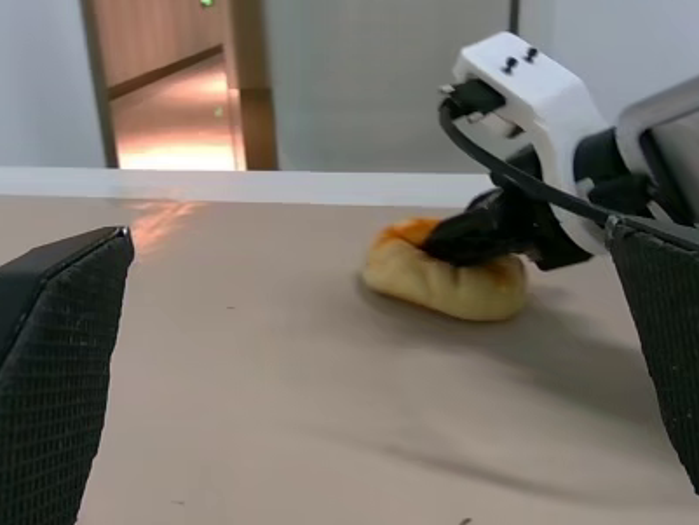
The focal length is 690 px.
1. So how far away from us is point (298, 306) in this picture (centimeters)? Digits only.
39.9
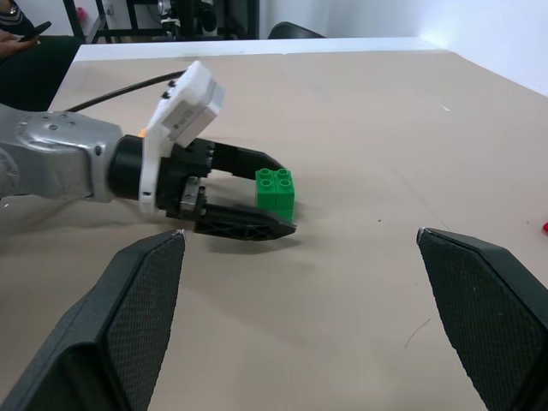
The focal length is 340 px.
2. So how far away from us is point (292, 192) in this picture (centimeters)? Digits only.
26.7
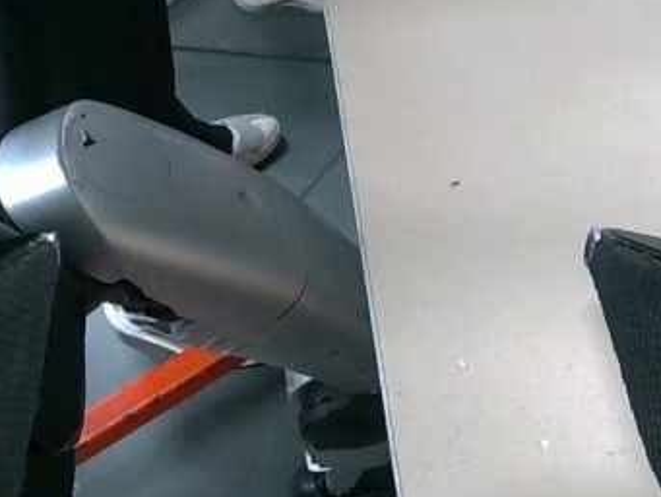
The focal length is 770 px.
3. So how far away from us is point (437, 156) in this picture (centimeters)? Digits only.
15.1
